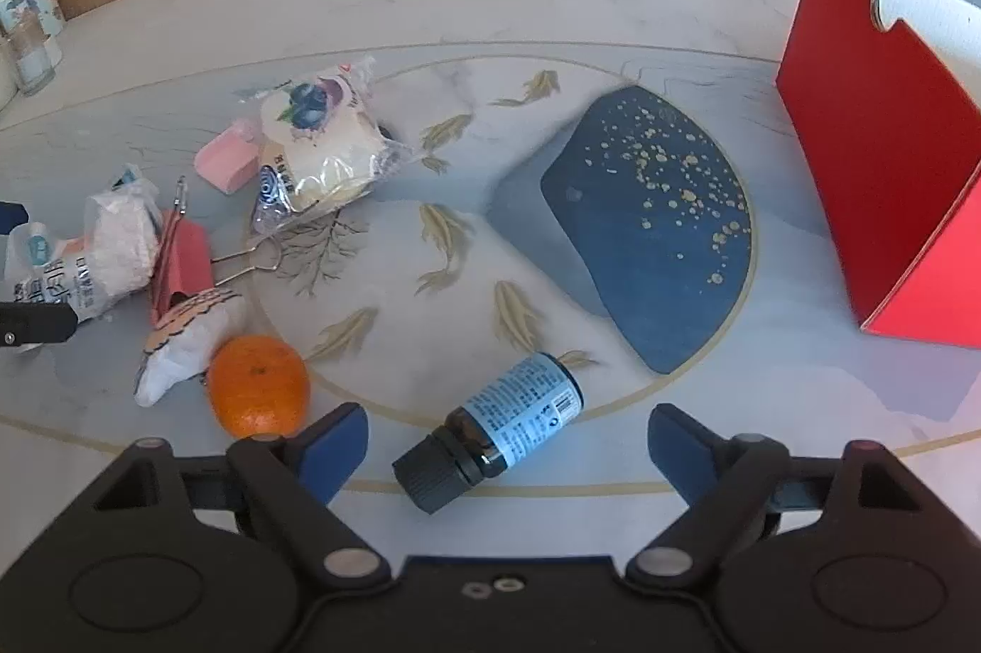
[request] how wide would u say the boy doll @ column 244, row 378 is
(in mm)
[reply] Can't see any boy doll
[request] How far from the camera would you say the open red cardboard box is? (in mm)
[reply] 156 mm
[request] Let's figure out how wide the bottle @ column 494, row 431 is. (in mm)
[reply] 24 mm
